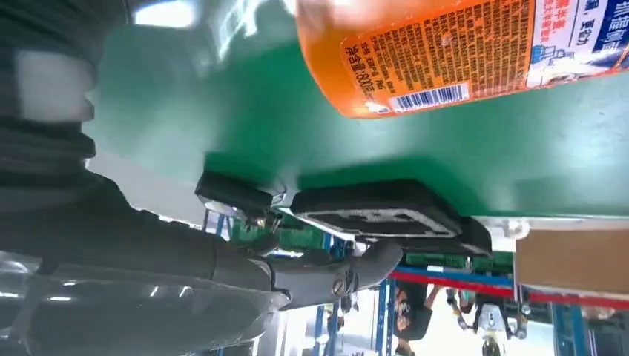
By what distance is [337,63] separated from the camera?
136 mm

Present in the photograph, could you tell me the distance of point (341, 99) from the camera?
0.505 feet

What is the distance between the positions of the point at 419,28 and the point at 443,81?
29 millimetres

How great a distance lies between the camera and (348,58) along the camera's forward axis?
132 millimetres

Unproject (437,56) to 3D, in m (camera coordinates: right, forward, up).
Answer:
(0.047, 0.121, 0.047)

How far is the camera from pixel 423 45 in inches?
4.65

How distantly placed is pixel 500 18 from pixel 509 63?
0.069 feet

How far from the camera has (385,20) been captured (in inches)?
4.45

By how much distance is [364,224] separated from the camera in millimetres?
615

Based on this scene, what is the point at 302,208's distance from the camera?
580 millimetres

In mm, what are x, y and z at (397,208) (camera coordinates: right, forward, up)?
(117, 454, -40)

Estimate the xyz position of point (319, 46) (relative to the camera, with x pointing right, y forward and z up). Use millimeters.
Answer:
(2, 133, 56)

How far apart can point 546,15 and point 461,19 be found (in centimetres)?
2.5

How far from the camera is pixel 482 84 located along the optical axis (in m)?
0.131

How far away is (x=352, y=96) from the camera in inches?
5.91
